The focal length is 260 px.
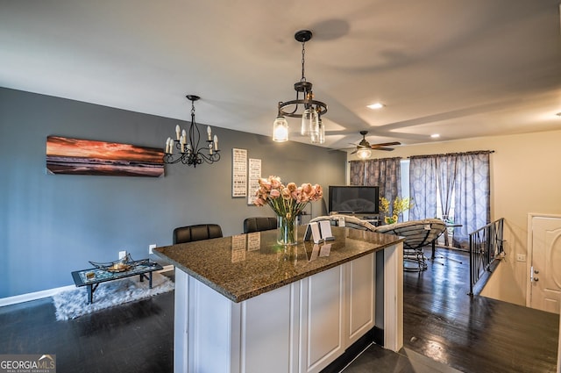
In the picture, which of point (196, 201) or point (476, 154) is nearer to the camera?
point (196, 201)

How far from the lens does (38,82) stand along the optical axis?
282cm

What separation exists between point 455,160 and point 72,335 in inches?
272

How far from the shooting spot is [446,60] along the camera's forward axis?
218 cm

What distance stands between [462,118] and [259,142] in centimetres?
355

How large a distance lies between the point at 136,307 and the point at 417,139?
19.3 feet

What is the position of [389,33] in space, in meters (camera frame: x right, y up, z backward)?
(0.77, 1.08, -1.82)

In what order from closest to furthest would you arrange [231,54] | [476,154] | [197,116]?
[231,54] → [197,116] → [476,154]

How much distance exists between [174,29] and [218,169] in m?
3.14

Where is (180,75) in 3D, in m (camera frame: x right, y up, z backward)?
(-1.01, 1.11, -2.59)

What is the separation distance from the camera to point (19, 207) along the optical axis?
3.09 meters

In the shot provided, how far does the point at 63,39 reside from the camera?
195cm

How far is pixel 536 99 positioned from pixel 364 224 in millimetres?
2517

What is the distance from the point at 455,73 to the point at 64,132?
15.0 feet

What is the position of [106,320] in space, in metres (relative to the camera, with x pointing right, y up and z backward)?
(-1.81, -1.39, -2.68)

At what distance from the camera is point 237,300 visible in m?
1.10

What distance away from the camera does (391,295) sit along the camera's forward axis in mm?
2260

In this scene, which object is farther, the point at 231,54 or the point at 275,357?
the point at 231,54

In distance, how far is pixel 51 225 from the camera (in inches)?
129

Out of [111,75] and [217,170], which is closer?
[111,75]

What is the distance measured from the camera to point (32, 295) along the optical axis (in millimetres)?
3148

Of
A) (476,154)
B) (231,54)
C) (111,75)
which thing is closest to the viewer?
(231,54)

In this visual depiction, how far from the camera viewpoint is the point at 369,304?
2.28 m
